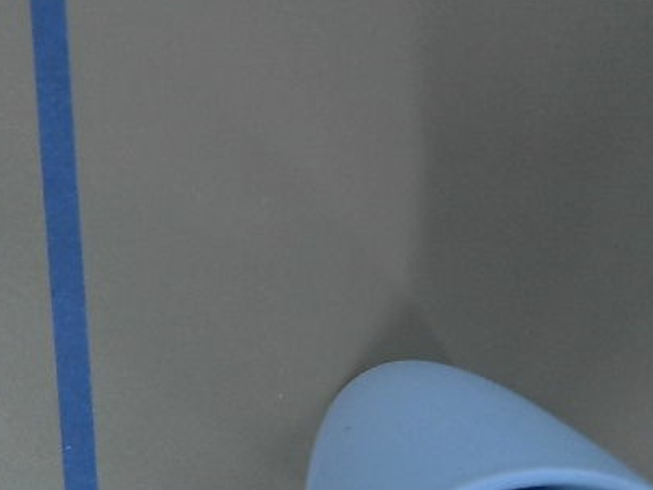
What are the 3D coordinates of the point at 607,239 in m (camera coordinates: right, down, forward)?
(0.085, -0.002, 0.236)

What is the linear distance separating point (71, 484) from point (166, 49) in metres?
0.136

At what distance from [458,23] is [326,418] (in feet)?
0.405

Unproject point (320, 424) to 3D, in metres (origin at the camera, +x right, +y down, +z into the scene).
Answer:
(-0.002, 0.055, 0.235)

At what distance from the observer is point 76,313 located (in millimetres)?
221

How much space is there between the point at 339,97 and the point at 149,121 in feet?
0.184

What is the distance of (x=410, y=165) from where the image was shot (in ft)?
0.739

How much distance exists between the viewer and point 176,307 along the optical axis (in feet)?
0.735

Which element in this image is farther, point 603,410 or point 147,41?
point 603,410

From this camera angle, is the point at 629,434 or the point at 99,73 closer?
the point at 99,73

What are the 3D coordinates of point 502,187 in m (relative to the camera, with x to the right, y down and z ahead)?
(0.052, -0.017, 0.230)

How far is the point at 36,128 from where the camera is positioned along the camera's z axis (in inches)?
8.29

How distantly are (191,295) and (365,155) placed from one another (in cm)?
6.7

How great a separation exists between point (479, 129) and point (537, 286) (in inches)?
2.03

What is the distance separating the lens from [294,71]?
0.217m

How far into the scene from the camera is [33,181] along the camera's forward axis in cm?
21.3

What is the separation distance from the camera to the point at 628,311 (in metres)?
0.241

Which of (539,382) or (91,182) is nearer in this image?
(91,182)

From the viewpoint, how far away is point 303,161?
0.221 m

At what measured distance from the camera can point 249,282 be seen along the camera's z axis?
22.6 cm

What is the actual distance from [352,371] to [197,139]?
0.085 metres
